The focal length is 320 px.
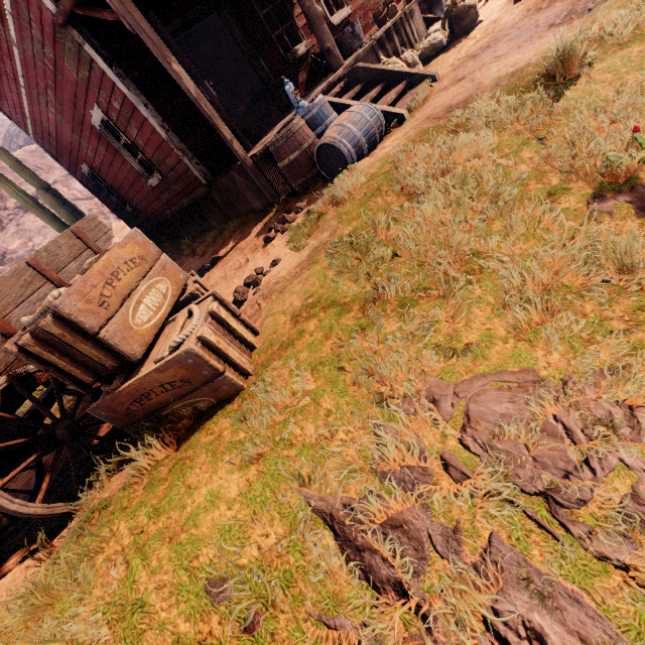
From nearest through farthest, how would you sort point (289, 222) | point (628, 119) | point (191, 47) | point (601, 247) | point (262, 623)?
point (262, 623), point (601, 247), point (628, 119), point (289, 222), point (191, 47)

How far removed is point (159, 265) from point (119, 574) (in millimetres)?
2118

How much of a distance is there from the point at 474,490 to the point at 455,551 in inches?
11.2

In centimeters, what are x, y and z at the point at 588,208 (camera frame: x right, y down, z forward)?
(178, -77, 216)

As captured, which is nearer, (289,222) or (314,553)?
(314,553)

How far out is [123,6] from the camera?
4.07m

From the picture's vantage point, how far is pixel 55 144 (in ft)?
32.5

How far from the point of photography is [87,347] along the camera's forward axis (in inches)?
82.5

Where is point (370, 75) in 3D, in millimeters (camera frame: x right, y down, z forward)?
(852, -4405, 5742)

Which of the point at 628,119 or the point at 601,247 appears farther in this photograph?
the point at 628,119

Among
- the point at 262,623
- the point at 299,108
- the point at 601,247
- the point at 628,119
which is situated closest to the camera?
the point at 262,623

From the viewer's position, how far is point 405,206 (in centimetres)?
285

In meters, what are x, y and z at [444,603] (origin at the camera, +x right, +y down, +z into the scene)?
(0.48, 1.11, 1.28)

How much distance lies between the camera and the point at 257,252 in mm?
4543

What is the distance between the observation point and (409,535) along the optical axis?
1418 millimetres

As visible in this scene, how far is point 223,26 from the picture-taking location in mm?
14219

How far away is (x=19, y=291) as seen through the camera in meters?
2.73

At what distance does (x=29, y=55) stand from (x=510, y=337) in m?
10.2

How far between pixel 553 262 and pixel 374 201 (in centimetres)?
173

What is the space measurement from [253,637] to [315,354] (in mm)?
1385

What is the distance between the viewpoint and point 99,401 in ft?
7.43

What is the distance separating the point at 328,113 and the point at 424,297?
408 cm
